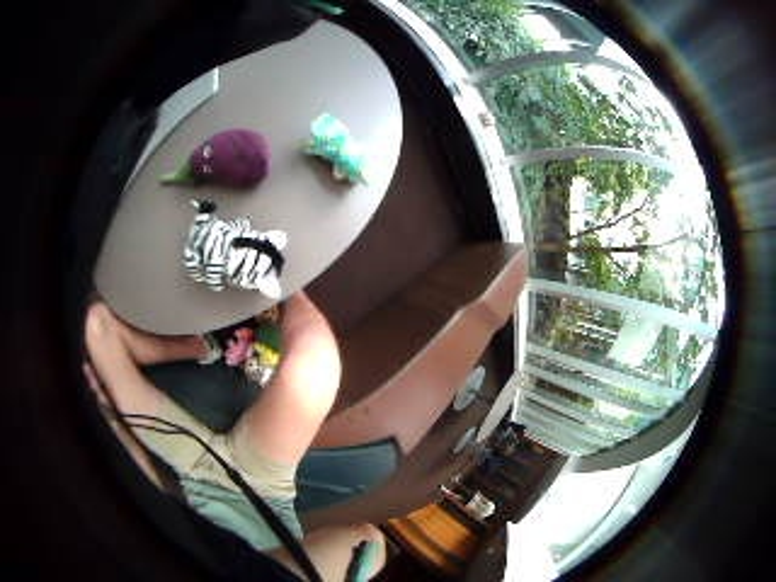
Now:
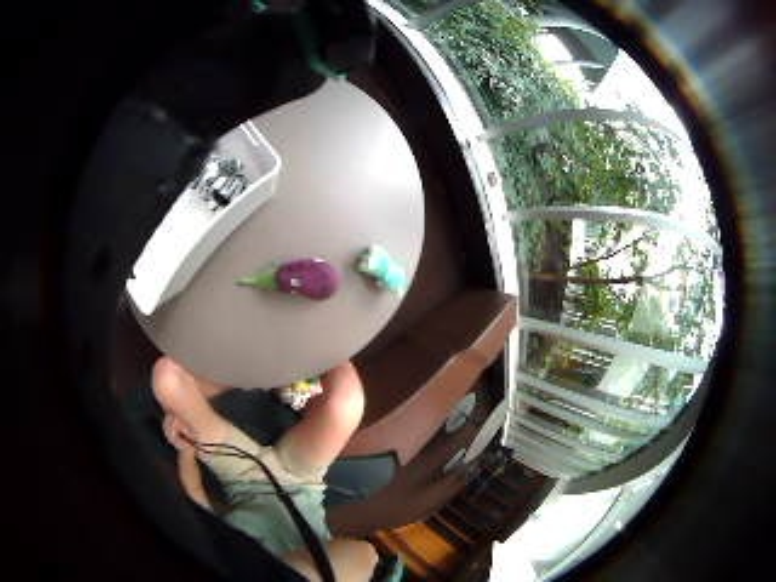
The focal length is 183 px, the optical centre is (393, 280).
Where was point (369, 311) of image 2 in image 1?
[326, 215]
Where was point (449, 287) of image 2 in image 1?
[447, 241]
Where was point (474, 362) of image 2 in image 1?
[482, 322]
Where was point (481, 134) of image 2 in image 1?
[466, 77]
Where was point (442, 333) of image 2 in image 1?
[442, 288]
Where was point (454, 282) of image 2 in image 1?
[452, 236]
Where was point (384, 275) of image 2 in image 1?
[338, 150]
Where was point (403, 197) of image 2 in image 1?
[372, 90]
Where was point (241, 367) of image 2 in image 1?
[160, 303]
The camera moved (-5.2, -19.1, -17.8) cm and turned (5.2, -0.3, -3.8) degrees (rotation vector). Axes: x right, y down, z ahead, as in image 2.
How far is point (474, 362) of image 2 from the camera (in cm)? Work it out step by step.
In image 1: (482, 322)
Lens distortion: too large to triangulate
Depth by eye ≈ 96.3 cm
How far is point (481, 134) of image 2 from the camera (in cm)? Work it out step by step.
In image 1: (466, 77)
Lens distortion: too large to triangulate
Depth by eye ≈ 105.5 cm
